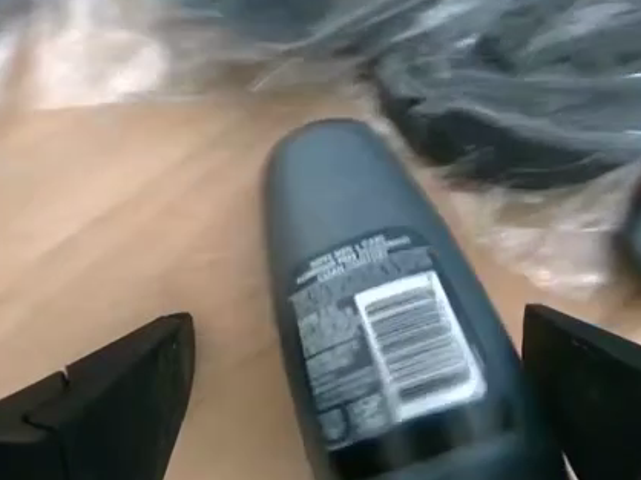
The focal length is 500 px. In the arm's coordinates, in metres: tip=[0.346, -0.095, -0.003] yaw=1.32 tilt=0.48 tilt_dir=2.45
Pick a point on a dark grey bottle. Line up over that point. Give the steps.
Dark grey bottle: at (373, 316)
Spot straight below the gripper: (353, 324)
Offset right in the image ≈ -0.004 m
Offset up in the image ≈ 0.003 m
Image right, in the arm's axes = (cos(yaw), sin(yaw)) = (cos(1.32), sin(1.32)) = (0.248, 0.969)
Image up, in the arm's axes = (-sin(yaw), cos(yaw)) = (-0.969, 0.248)
Move = offset right × image right + offset up × image up = -0.004 × (0.248, 0.969) + 0.003 × (-0.969, 0.248) = (-0.004, -0.003) m
Goal = tip + move = (0.346, -0.095) + (-0.004, -0.003) = (0.342, -0.098) m
Length of the move = √((-0.004)² + (-0.003)²) = 0.005 m
Lined up to begin with (within 0.02 m)? 0.005 < 0.02, so yes
